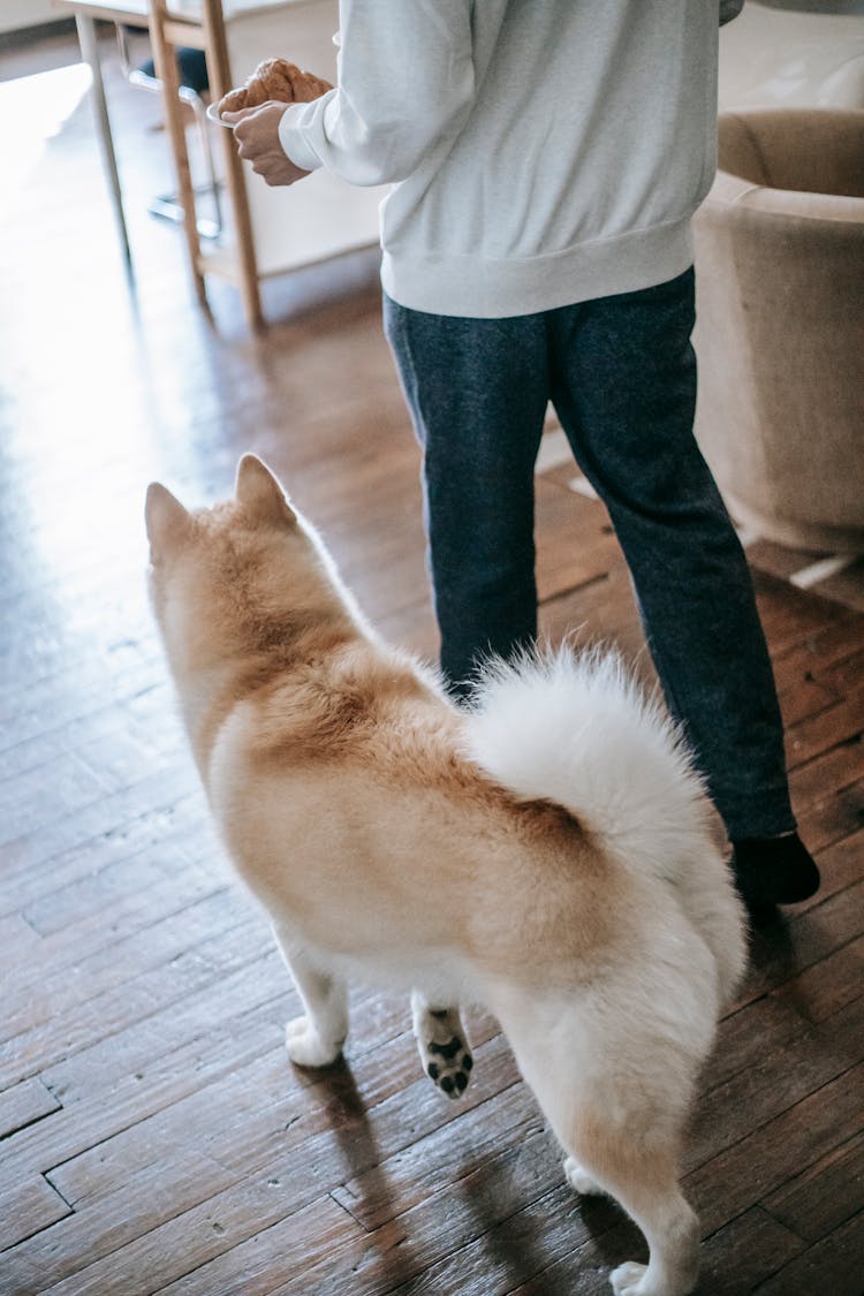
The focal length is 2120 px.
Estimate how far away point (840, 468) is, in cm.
311.7
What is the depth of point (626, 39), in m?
2.186
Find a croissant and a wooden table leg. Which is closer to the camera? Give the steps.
Croissant: pixel (273, 86), depth ≈ 244.7 cm
Wooden table leg: pixel (104, 122), depth ≈ 486.7 cm
Compare the depths: 244.7 < 486.7
Closer: croissant
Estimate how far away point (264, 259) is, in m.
4.745
